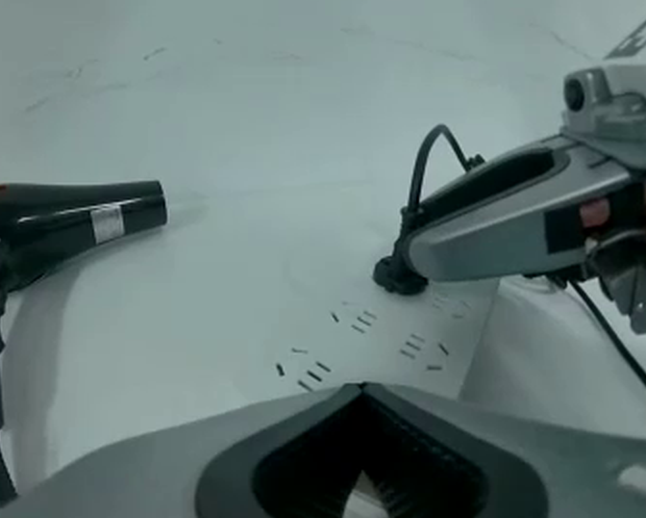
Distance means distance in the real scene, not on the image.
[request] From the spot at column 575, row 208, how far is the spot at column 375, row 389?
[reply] about 10.2 cm
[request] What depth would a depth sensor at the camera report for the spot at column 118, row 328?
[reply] about 18.0 cm
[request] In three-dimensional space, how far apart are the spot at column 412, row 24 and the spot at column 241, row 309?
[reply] about 41.5 cm
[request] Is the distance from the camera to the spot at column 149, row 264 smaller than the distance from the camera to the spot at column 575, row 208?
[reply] no
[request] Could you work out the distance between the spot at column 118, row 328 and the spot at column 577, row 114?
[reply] about 30.1 cm
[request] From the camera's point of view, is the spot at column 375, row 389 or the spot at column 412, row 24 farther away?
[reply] the spot at column 412, row 24
